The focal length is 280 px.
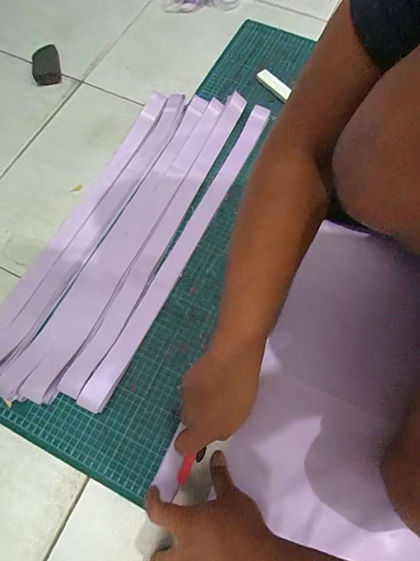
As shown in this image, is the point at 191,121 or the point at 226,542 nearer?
the point at 226,542

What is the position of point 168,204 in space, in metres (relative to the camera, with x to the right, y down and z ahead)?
(-0.070, -0.129, 0.479)

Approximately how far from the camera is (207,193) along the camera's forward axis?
48.5 cm

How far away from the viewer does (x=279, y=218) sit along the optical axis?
0.268m

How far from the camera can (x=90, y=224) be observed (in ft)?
1.541

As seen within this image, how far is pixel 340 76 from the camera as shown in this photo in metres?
0.228

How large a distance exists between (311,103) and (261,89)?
0.391 metres

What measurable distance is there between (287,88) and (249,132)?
6.10 inches

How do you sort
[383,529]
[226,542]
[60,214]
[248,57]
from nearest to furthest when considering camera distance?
[226,542] → [383,529] → [60,214] → [248,57]

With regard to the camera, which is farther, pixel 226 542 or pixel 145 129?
pixel 145 129

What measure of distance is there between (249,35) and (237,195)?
405 mm

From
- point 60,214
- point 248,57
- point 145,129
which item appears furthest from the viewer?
point 248,57

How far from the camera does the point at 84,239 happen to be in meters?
0.456

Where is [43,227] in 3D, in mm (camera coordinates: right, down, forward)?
(-275, -88, 464)

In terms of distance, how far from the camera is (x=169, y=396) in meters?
0.390

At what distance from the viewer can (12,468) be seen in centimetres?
36.3

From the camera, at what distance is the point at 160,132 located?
0.527m

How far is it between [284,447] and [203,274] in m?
0.261

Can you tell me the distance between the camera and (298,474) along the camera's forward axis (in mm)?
344

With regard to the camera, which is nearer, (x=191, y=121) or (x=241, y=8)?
(x=191, y=121)

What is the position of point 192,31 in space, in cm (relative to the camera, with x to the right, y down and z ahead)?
(-4.0, -54.7, 62.0)

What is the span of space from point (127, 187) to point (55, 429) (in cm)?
38.4

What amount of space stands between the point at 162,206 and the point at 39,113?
13.42 inches
